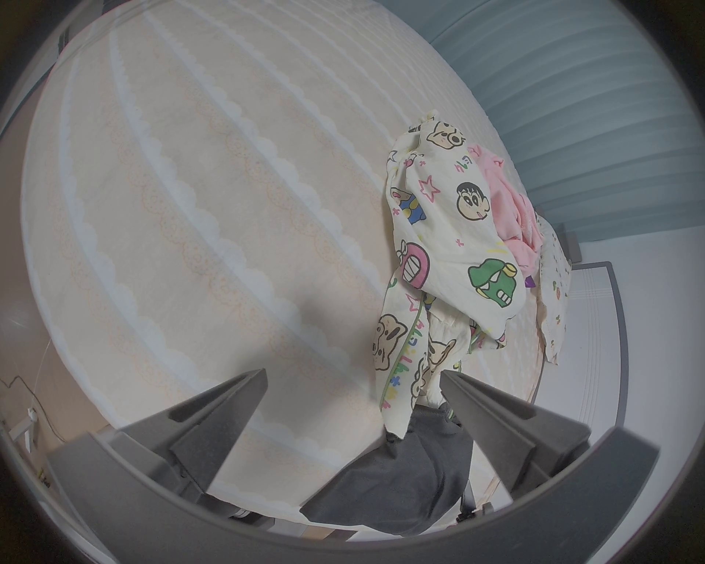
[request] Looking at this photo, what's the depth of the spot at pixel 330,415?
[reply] about 14.2cm
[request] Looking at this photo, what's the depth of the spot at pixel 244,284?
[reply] about 12.1cm
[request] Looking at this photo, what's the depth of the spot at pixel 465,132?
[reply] about 35.4cm
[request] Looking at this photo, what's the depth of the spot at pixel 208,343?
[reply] about 10.4cm
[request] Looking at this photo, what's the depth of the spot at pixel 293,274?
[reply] about 14.0cm
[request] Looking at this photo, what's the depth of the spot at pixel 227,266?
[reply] about 11.5cm
